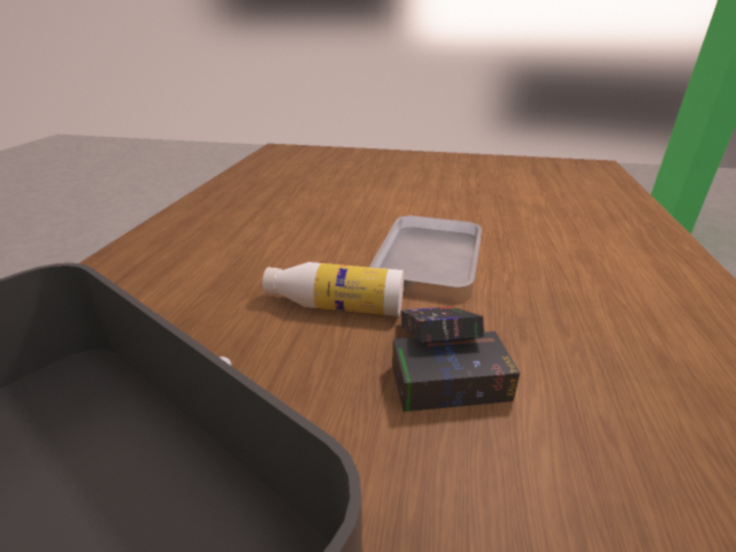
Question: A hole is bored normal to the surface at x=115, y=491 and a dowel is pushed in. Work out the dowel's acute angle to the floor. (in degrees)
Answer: 90°

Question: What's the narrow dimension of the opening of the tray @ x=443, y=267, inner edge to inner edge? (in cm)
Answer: 11 centimeters

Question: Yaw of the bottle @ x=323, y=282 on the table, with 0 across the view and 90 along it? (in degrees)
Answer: 10°

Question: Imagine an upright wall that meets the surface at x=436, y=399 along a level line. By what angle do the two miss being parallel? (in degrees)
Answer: 0°

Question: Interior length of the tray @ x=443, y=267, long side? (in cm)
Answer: 18 centimeters

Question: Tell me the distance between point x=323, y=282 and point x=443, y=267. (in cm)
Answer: 17 centimeters

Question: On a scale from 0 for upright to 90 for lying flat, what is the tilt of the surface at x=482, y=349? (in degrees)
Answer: 90°

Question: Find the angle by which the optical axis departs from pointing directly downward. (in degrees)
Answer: 59°

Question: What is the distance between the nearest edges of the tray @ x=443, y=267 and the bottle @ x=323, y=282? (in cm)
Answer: 1 centimeter

